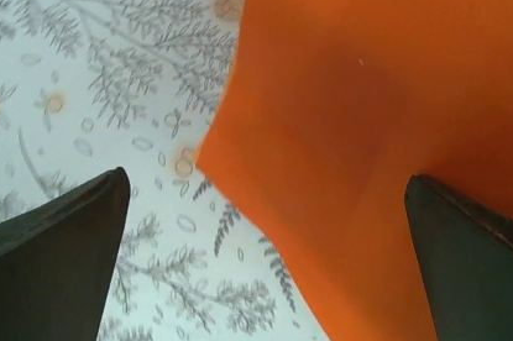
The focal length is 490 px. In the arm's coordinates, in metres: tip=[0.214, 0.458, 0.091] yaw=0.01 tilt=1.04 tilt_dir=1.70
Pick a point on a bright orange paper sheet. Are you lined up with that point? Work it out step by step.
Bright orange paper sheet: pixel (454, 19)
Where the gripper would land if it went straight down: (302, 191)
Gap right in the picture ≈ 0.055 m
Gap up in the picture ≈ 0.043 m
Picture right, in the arm's axes = (cos(yaw), sin(yaw)) = (cos(0.01), sin(0.01)) = (1.000, 0.010)
Picture up, in the arm's axes = (-sin(yaw), cos(yaw)) = (-0.010, 1.000)
Move = gap right · picture right + gap up · picture up = 0.055 · (1.000, 0.010) + 0.043 · (-0.010, 1.000) = (0.055, 0.044) m
Goal = tip + move = (0.214, 0.458) + (0.055, 0.044) = (0.269, 0.502) m
Length of the move = √(0.055² + 0.044²) = 0.070 m
Lined up (within 0.02 m)? 0.070 ≥ 0.02, so no
